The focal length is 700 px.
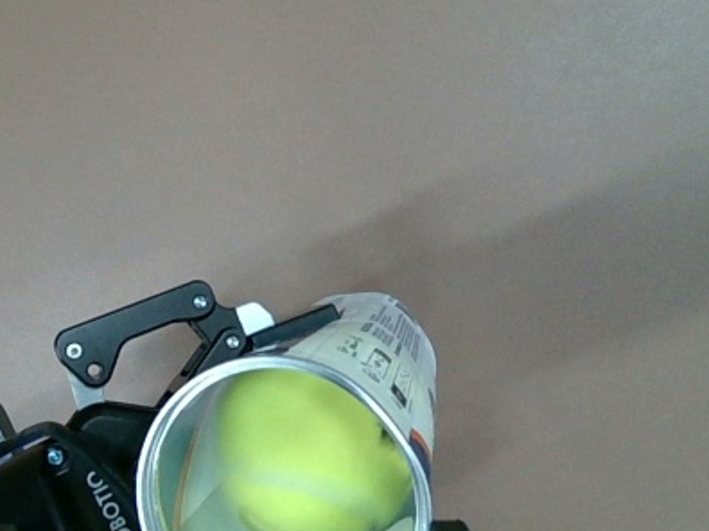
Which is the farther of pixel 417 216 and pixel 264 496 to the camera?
pixel 417 216

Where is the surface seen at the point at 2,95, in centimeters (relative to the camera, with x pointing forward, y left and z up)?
(39.8, 21.2, 10.3)

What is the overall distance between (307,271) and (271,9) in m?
0.142

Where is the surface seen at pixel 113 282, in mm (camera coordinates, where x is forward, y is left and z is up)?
(401, 143, -10)

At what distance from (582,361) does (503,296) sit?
51 millimetres

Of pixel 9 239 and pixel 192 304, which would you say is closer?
pixel 192 304

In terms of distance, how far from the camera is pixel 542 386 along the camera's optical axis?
0.374 m

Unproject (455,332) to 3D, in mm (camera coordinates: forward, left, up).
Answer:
(378, -52, -36)

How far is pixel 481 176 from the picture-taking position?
0.368 m

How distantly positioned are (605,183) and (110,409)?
10.24 inches

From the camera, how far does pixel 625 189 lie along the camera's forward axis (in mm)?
359

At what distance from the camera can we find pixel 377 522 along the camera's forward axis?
192 millimetres

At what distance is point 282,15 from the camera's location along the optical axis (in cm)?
37.2

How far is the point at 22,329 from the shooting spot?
413 mm

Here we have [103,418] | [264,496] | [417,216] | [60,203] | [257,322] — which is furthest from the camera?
[60,203]

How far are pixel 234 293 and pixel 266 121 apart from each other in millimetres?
98

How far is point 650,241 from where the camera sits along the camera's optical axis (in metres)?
0.360

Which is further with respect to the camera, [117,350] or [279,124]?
[279,124]

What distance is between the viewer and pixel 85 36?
0.387m

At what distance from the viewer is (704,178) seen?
1.159 ft

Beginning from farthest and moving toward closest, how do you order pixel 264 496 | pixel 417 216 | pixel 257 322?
1. pixel 417 216
2. pixel 257 322
3. pixel 264 496

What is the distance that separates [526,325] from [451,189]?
0.081m

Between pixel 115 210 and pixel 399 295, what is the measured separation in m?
0.171
